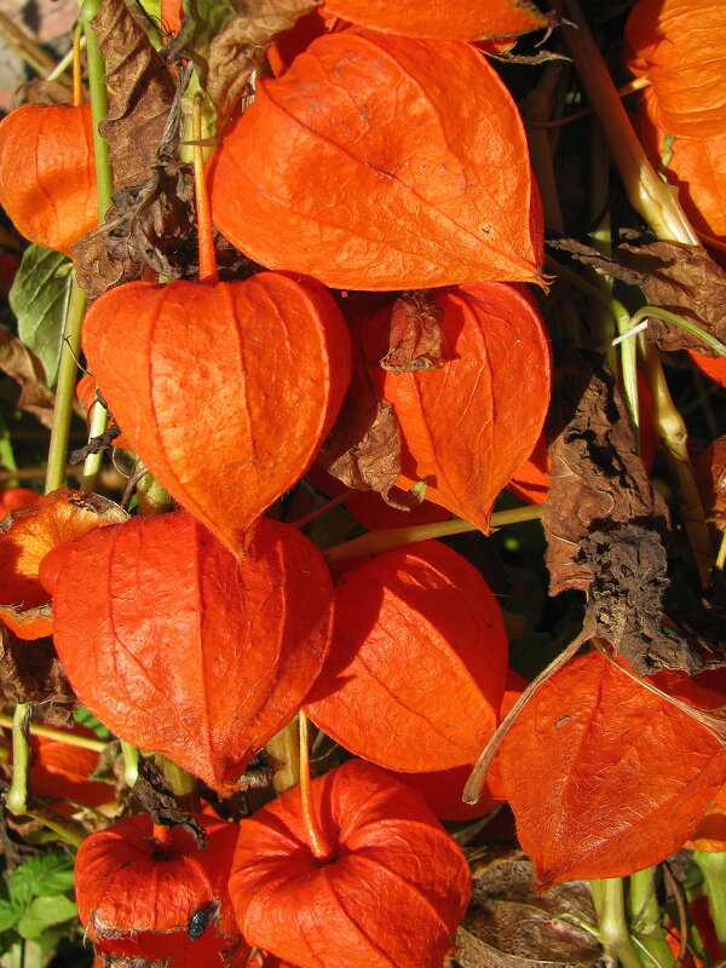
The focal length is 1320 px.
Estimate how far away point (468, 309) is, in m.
0.218
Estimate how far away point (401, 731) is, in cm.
23.3
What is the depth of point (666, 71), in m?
0.240
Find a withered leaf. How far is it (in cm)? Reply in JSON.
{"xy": [605, 517], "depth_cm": 23.3}
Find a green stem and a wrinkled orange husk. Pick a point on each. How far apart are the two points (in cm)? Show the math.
Green stem: at (425, 534), depth ≈ 24.1 cm
Wrinkled orange husk: at (381, 168), depth ≈ 20.2 cm
Offset in the image plane ≈ 5.8 cm
Depth offset = 24.1 - 20.2 = 3.9 cm
Straight-line distance = √(offset in the image plane² + depth offset²) = √(5.8² + 3.9²) = 7.0 cm
